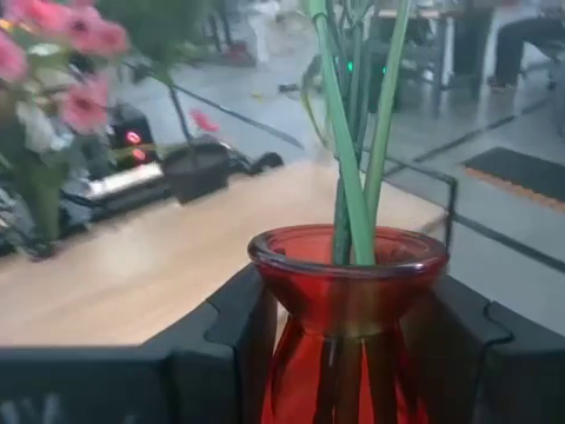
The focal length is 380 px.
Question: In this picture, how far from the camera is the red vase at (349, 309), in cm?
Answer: 7.4

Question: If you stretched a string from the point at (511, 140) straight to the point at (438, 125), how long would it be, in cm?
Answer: 56.7

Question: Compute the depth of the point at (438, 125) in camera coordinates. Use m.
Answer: 3.102

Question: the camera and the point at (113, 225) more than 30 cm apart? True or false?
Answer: True

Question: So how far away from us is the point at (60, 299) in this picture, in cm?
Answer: 29.6

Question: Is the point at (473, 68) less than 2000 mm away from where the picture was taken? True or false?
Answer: False

